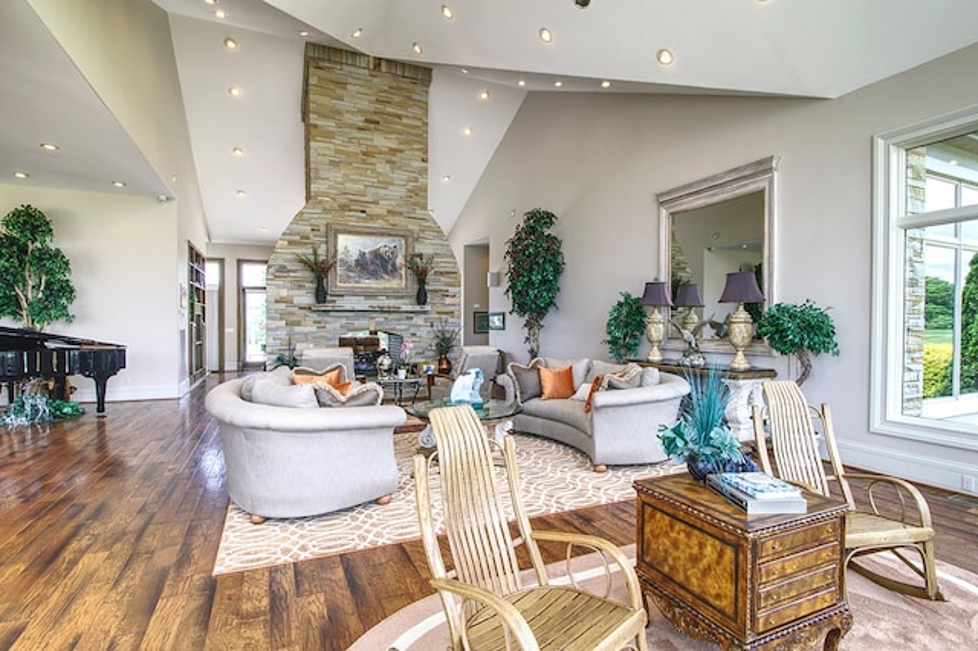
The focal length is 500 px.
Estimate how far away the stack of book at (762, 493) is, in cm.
178.5
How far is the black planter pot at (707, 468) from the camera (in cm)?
203.5
